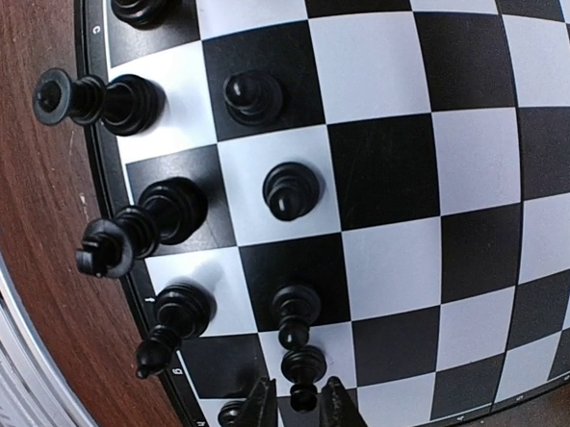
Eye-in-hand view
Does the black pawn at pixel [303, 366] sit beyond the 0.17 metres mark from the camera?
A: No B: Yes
A
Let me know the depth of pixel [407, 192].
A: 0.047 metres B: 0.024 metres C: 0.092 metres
C
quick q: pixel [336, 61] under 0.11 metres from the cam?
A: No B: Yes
B
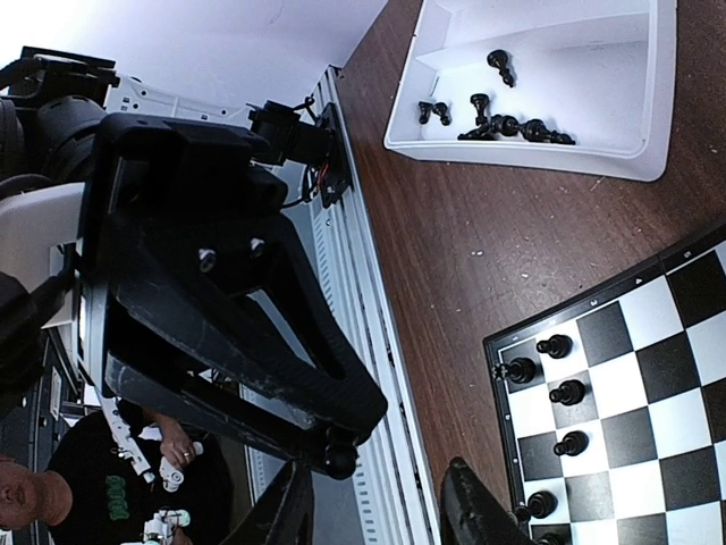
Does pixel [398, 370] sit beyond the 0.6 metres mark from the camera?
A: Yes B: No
B
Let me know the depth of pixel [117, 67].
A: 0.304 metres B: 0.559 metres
B
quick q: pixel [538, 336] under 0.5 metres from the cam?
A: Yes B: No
A
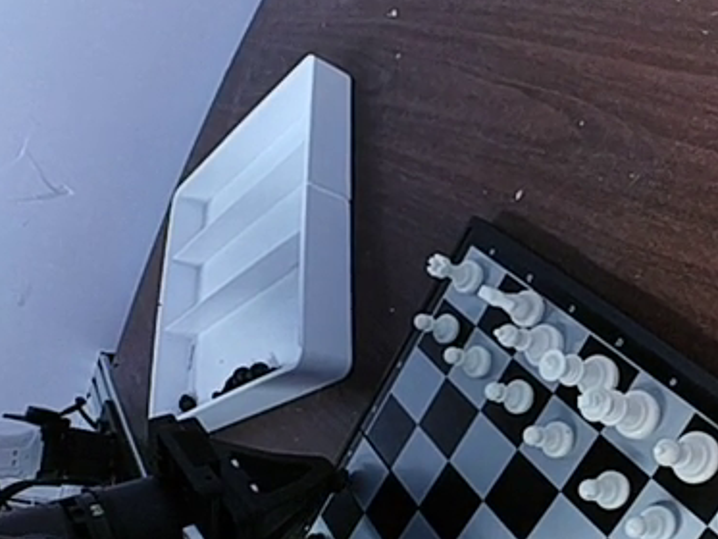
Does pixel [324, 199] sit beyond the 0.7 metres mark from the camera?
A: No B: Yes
A
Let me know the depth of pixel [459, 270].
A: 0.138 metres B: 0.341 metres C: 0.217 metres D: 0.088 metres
B
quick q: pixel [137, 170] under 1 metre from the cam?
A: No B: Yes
B
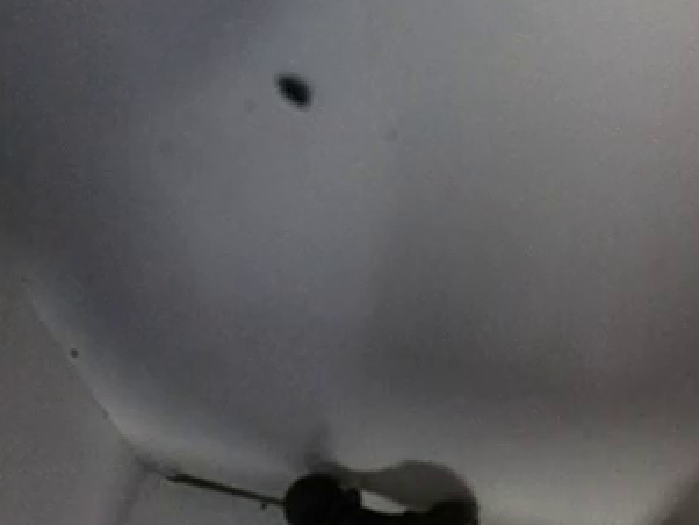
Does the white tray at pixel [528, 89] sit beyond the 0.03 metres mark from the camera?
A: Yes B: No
A
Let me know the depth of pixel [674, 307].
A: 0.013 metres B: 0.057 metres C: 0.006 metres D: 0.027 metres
B
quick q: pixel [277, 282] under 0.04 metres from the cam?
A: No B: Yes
A
